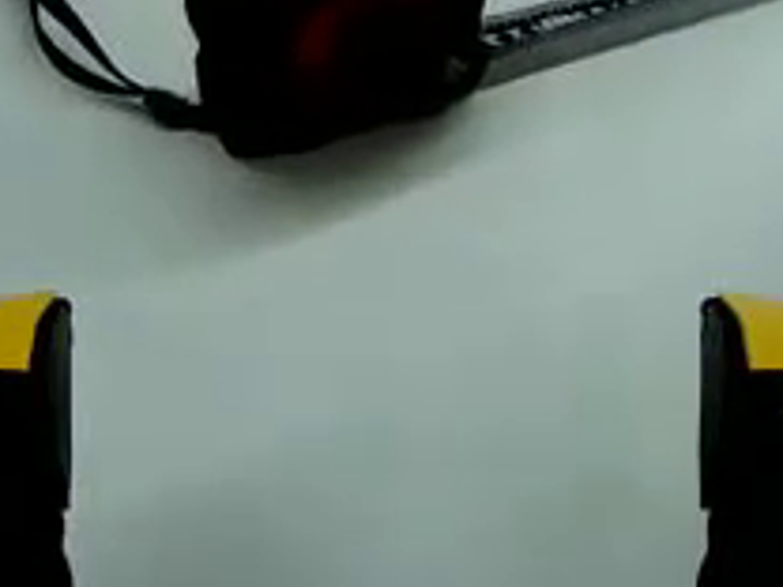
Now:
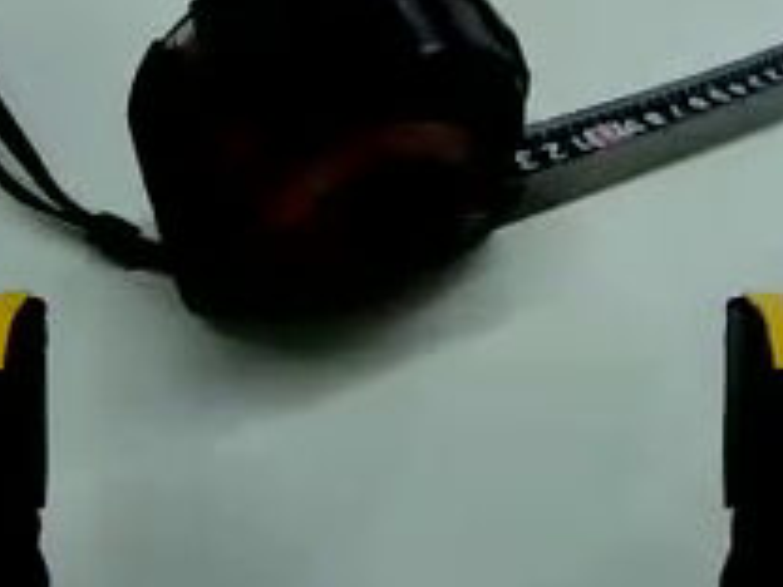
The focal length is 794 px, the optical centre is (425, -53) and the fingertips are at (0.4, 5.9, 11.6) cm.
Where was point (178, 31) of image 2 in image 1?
out of view
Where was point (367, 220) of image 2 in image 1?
[371, 53]
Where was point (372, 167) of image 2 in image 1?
[374, 3]
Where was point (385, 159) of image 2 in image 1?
out of view
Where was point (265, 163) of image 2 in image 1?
[292, 7]
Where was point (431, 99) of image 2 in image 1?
out of view
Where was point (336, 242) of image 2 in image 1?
[348, 74]
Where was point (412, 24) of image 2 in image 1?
out of view
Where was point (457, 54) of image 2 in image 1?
out of view
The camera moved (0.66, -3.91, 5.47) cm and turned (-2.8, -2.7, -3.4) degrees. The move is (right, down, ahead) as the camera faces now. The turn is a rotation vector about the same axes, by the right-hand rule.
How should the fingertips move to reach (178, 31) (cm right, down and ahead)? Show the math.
Match in image 1: out of view, so can't triangulate
Estimated depth ~ 15.1 cm
Right of the camera ~ -4.9 cm
Down from the camera ~ 1.7 cm
From the fingertips = (right, down, depth) - fingertips = (-4.9, 1.7, 15.1) - (0.4, 5.9, 11.6) = (-5.3, -4.2, 3.5) cm
Between the fingers? no
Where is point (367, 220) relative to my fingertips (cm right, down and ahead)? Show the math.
Match in image 1: (371, 53)
Lens distortion: small
Without the rotation = (371, 53) rotated by (2.8, 2.7, 3.4) degrees = (404, 11)
Disparity in y = 11 - 220 = -209 px
Pixels from centre = 11 - (-53) = 64 px
Depth = (focal length * move down - pixels from centre * move ahead) / disparity = (794 * (-3.91) - 64 * 5.47) / (-209) = (-3104.54 - 350.08) / (-209) = -3454.62 / (-209) = 16.5 cm
Right of the camera ~ -1.3 cm
Down from the camera ~ 5.9 cm
From the fingertips = (right, down, depth) - fingertips = (-1.3, 5.9, 16.5) - (0.4, 5.9, 11.6) = (-1.7, 0.0, 4.9) cm
Between the fingers? no
